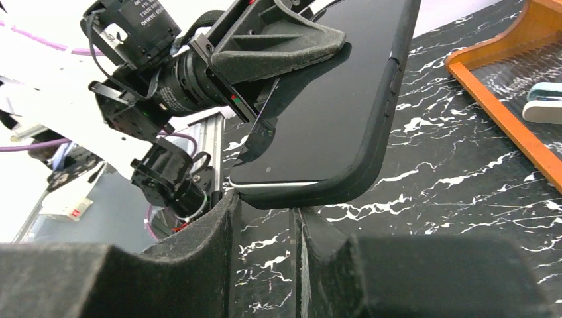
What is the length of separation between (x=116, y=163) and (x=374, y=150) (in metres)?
0.410

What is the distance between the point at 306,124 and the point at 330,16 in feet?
0.326

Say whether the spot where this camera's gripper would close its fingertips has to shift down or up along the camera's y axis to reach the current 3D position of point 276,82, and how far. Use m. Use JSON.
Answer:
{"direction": "up", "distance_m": 0.063}

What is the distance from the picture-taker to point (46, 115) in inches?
14.60

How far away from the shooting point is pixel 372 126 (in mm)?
100

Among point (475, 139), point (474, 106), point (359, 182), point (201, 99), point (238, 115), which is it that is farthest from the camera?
point (474, 106)

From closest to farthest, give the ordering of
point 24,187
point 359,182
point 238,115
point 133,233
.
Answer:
point 359,182 → point 238,115 → point 133,233 → point 24,187

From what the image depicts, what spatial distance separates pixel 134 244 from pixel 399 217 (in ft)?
1.515

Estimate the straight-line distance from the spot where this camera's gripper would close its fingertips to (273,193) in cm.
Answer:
3.8

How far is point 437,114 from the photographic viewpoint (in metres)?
0.462

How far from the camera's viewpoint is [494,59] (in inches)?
19.13

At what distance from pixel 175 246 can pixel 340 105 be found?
8.1cm

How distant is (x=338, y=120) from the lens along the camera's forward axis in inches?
4.39

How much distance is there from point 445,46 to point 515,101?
21.3cm

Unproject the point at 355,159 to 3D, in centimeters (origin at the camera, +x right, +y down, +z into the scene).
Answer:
(2.4, -0.1, 9.4)

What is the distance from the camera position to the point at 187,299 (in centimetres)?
6.7

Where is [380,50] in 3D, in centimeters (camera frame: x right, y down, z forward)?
(4.3, -4.8, 12.4)

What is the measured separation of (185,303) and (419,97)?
53.2 cm

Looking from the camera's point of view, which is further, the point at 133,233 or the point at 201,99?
the point at 133,233

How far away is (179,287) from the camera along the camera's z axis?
0.062m

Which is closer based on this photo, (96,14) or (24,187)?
(96,14)

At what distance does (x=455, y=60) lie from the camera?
1.599ft

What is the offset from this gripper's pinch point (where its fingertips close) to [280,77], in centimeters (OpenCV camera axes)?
(0.7, -6.7, 1.7)

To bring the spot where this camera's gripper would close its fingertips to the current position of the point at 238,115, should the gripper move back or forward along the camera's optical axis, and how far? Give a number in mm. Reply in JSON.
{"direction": "forward", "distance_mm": 63}

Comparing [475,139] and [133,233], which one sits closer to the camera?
[475,139]

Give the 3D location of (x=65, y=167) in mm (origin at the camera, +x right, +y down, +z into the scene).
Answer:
(-653, 16, 859)

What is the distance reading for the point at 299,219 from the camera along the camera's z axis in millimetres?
110
